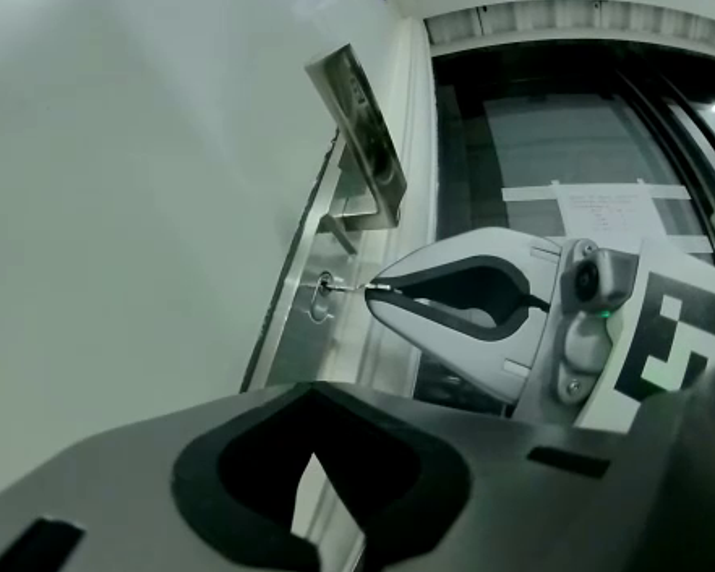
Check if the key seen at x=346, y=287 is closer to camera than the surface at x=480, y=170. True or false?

True

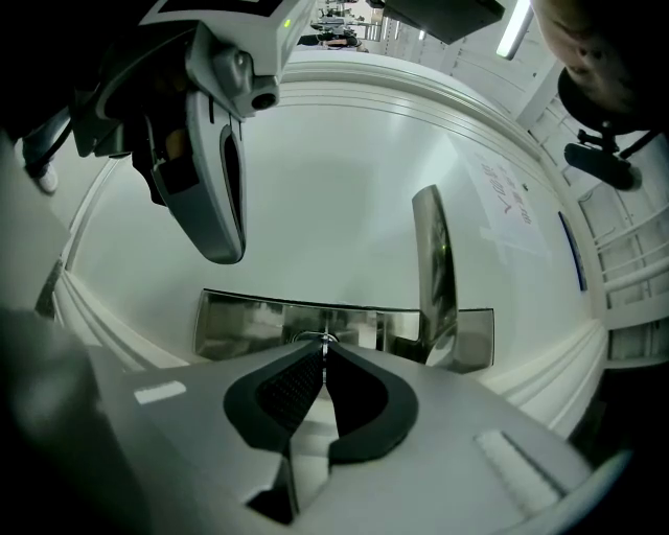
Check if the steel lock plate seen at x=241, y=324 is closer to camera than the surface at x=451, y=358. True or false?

False

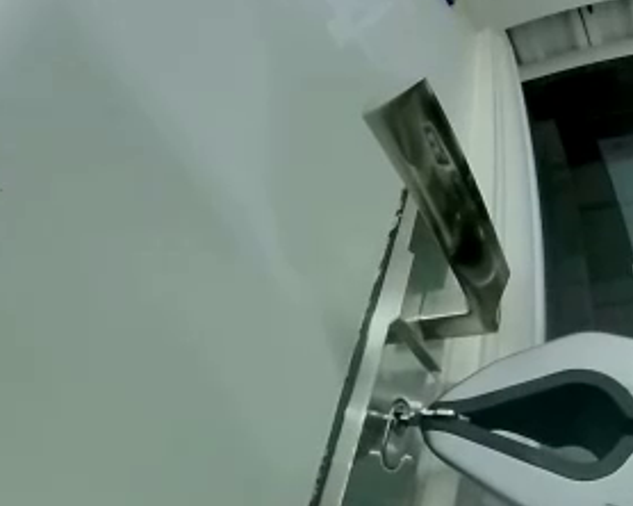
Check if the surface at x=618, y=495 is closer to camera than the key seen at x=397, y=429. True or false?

True

